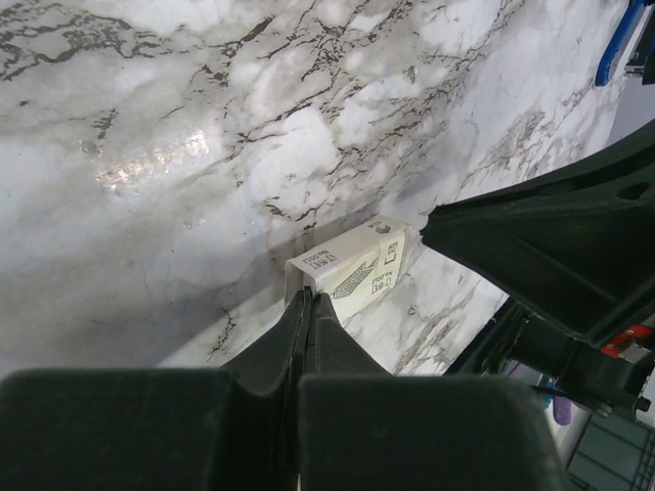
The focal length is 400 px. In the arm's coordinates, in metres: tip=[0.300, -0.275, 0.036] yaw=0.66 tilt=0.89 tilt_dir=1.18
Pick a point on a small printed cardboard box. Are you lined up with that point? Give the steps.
Small printed cardboard box: at (353, 268)
Going straight down, the gripper lands at: (276, 281)
Gap right in the picture ≈ 0.018 m
Gap up in the picture ≈ 0.008 m
Picture right, in the arm's axes = (cos(yaw), sin(yaw)) = (cos(0.66), sin(0.66)) = (0.790, 0.613)
Picture up, in the arm's axes = (-sin(yaw), cos(yaw)) = (-0.613, 0.790)
Move = gap right · picture right + gap up · picture up = 0.018 · (0.790, 0.613) + 0.008 · (-0.613, 0.790) = (0.009, 0.017) m
Target = tip + move = (0.300, -0.275) + (0.009, 0.017) = (0.309, -0.258) m
Distance to move = √(0.009² + 0.017²) = 0.019 m
Lined up (within 0.02 m)? 0.019 < 0.02, so yes
